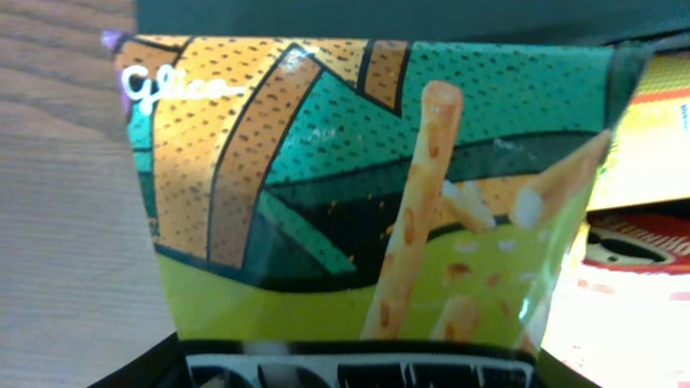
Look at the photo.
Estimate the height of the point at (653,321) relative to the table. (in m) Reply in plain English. It's 0.065 m up.
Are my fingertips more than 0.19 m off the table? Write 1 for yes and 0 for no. 0
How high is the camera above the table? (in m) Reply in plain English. The camera is at 0.168 m.
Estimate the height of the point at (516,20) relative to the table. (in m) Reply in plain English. It's 0.000 m up.
